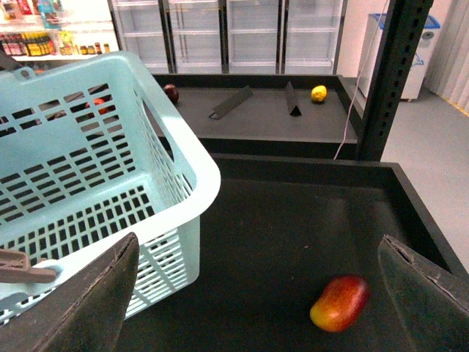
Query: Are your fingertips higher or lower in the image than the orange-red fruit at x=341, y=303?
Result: higher
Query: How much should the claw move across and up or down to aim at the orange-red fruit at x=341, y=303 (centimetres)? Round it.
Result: right: 16, down: 32
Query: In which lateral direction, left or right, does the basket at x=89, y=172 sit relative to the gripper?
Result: left
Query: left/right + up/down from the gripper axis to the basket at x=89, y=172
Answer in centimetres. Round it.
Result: left: 23, down: 14
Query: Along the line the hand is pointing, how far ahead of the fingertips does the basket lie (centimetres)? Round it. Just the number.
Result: 31
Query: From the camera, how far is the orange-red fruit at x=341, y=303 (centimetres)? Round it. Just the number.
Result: 45
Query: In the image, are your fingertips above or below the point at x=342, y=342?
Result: above
